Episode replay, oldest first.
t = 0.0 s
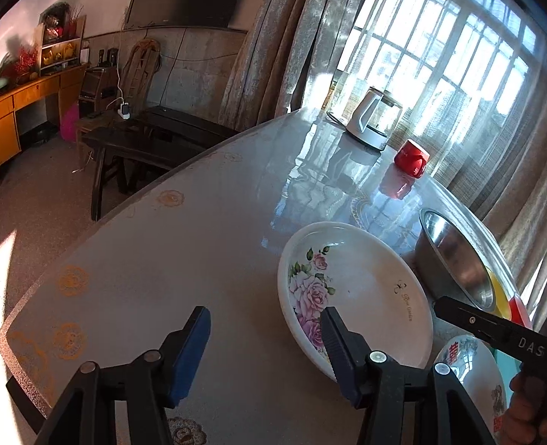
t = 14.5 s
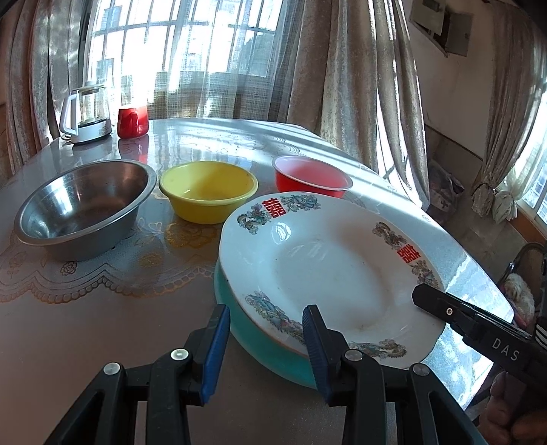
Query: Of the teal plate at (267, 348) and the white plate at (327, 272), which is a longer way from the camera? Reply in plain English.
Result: Comparing the teal plate at (267, 348) with the white plate at (327, 272), the object at greater depth is the white plate.
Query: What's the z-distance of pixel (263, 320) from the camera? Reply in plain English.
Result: The depth of pixel (263, 320) is 4.5 in.
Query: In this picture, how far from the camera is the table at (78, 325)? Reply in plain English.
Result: The table at (78, 325) appears at a camera distance of 4.8 in.
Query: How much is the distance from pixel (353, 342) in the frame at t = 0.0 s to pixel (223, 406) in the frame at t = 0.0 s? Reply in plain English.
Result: In the real scene, pixel (353, 342) in the frame at t = 0.0 s and pixel (223, 406) in the frame at t = 0.0 s are separated by 3.4 in, point to point.
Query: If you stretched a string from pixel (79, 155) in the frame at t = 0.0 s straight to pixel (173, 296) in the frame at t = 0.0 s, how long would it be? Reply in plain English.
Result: Between pixel (79, 155) in the frame at t = 0.0 s and pixel (173, 296) in the frame at t = 0.0 s, the distance is 73.4 in.
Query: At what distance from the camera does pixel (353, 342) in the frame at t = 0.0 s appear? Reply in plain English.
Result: Pixel (353, 342) in the frame at t = 0.0 s appears at a camera distance of 3.2 in.
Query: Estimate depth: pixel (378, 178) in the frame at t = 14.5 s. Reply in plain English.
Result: The camera is separated from pixel (378, 178) in the frame at t = 14.5 s by 21.7 in.
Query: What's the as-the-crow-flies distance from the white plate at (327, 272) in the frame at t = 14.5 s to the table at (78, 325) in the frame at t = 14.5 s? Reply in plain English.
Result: Between the white plate at (327, 272) in the frame at t = 14.5 s and the table at (78, 325) in the frame at t = 14.5 s, the distance is 8.7 in.
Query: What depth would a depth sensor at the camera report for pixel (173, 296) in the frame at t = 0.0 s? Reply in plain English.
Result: Pixel (173, 296) in the frame at t = 0.0 s has a depth from the camera of 5.6 in.
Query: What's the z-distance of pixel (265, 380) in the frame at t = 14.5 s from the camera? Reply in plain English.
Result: Measured from the camera, pixel (265, 380) in the frame at t = 14.5 s is 5.1 in away.
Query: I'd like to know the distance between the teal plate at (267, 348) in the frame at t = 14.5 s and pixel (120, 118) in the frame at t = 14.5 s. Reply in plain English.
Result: Straight-line distance, the teal plate at (267, 348) in the frame at t = 14.5 s to pixel (120, 118) in the frame at t = 14.5 s: 24.6 in.
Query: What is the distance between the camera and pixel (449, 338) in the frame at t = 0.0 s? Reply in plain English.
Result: The distance between the lens and pixel (449, 338) in the frame at t = 0.0 s is 7.5 in.
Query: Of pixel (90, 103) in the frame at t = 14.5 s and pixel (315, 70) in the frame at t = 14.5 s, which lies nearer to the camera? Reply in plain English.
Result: Checking pixel (90, 103) in the frame at t = 14.5 s against pixel (315, 70) in the frame at t = 14.5 s, the one with less depth is pixel (90, 103) in the frame at t = 14.5 s.
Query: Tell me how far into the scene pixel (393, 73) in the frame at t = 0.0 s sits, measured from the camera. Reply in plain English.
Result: The scene depth at pixel (393, 73) in the frame at t = 0.0 s is 32.7 in.
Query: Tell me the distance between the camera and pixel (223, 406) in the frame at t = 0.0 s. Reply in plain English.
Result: Seen from the camera, pixel (223, 406) in the frame at t = 0.0 s lies at a depth of 3.9 in.
